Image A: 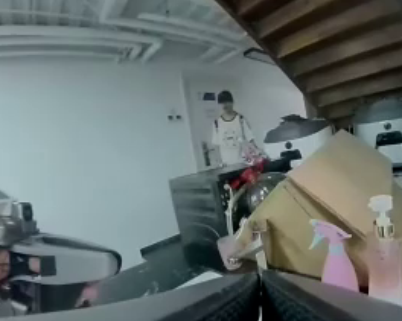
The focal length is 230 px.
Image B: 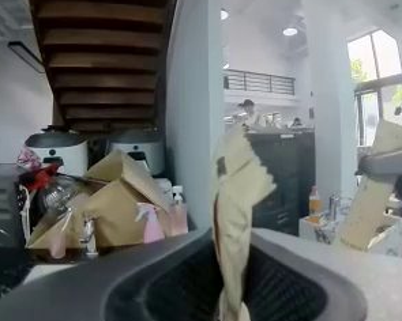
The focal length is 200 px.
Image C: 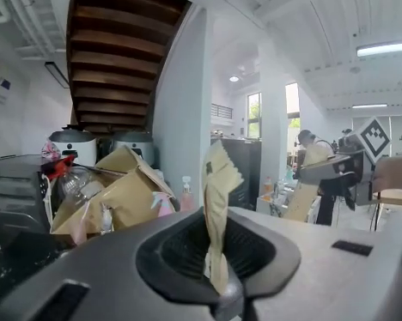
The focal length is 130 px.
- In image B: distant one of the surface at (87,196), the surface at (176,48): The surface at (176,48)
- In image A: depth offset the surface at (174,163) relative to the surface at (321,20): 1.32 m
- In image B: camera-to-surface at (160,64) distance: 2.17 m
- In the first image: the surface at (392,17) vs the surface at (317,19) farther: The surface at (317,19)
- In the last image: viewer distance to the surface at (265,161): 1.41 m
